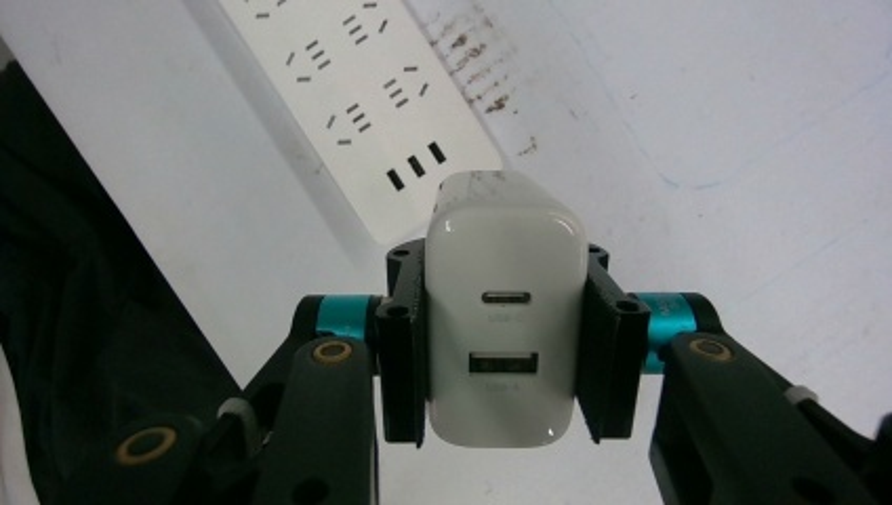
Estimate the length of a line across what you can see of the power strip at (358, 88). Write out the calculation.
Real span ≈ 8.4 cm
Edge pixels: (302, 125), (428, 44)
Apparent span = √((428 - 302)² + (125 - 44)²) = 150 px
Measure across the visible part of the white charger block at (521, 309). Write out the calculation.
Real span ≈ 2.9 cm
Edge pixels: (430, 309), (579, 309)
Apparent span = 579 - 430 = 149 px
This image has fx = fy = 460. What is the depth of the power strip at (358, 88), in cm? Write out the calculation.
Depth = focal length × real span / apparent span = 460 × 8.4 / 150 = 25.8 cm
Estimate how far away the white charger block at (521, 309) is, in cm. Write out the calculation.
Depth = focal length × real span / apparent span = 460 × 2.9 / 149 = 9.0 cm
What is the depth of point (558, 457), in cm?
29.8
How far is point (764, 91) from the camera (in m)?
0.283
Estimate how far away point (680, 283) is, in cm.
29.0
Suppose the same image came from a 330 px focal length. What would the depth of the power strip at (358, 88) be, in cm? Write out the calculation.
Depth = focal length × real span / apparent span = 330 × 8.4 / 150 = 18.5 cm
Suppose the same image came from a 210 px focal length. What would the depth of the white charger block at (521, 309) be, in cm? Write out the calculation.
Depth = focal length × real span / apparent span = 210 × 2.9 / 149 = 4.1 cm
